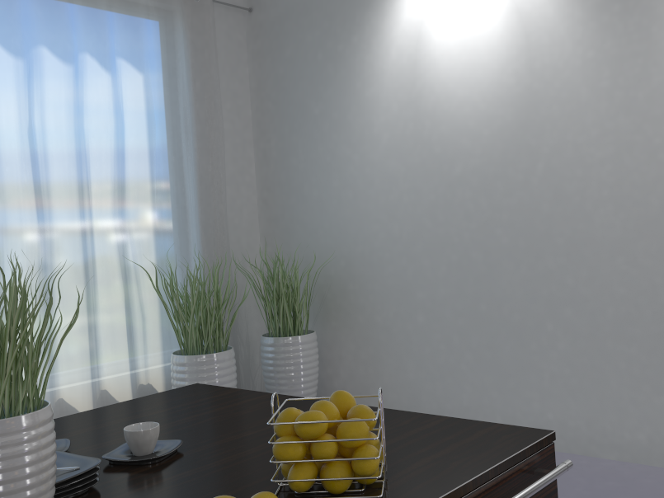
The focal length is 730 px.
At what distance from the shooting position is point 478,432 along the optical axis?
1.65m

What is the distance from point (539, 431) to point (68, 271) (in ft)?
11.4

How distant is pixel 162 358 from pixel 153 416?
292 centimetres

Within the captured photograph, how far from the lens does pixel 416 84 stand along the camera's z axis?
4.63 m

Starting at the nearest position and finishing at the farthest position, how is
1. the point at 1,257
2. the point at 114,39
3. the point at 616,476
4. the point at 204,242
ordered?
1. the point at 616,476
2. the point at 1,257
3. the point at 114,39
4. the point at 204,242

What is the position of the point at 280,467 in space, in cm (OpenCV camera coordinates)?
(-10, 41, 139)

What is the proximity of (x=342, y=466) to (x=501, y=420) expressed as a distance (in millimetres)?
3273

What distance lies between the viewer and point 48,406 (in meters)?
1.10

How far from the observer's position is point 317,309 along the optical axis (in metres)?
5.32

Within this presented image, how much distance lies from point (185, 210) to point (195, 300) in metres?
0.94

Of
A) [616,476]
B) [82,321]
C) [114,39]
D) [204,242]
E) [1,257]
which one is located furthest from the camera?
[204,242]

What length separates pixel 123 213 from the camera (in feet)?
15.6

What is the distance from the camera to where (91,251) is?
15.0 ft

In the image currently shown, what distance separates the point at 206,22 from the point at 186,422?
12.9ft

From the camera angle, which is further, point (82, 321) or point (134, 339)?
point (134, 339)

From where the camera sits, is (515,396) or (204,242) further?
(204,242)

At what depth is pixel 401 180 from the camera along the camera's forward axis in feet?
15.6

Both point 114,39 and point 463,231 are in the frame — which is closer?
point 463,231

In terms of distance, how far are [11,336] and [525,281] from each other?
11.5ft

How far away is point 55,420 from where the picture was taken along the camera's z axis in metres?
2.08

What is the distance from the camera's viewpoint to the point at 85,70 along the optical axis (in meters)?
4.59

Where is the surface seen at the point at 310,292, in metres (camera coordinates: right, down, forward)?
(-0.15, 0.30, 5.02)

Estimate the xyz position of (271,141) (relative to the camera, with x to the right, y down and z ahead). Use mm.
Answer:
(-455, -815, 5535)
